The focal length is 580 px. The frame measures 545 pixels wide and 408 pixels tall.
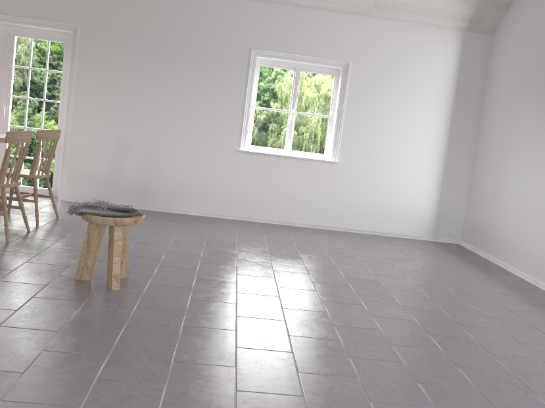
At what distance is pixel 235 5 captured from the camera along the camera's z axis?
685 cm

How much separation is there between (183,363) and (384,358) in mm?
1112

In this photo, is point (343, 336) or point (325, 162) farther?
point (325, 162)

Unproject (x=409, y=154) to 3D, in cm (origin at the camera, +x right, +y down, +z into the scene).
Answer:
(171, -61, 722)

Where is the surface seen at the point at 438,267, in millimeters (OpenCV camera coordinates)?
(1663, 630, 5820)

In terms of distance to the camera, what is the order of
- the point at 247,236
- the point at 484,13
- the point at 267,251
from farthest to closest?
the point at 484,13 → the point at 247,236 → the point at 267,251

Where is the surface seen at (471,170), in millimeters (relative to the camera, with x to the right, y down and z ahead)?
(2511, -423, 7295)

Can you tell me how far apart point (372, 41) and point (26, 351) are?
218 inches

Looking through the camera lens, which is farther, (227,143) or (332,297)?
(227,143)

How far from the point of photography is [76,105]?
6900mm

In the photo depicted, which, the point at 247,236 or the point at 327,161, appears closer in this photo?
the point at 247,236

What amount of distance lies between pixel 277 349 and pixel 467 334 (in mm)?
1399

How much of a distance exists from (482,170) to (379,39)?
2.02m

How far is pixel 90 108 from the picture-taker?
6.92 metres

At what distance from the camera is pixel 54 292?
3.64 m

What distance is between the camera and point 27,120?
23.3 feet

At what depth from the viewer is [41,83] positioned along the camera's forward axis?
7.05 metres

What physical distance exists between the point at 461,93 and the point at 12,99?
18.0 feet

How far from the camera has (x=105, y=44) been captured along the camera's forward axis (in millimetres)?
6825

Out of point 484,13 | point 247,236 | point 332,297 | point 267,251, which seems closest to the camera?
point 332,297

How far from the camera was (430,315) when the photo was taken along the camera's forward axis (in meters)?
4.11

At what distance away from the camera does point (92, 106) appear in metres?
6.91

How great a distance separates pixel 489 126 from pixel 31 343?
18.9ft
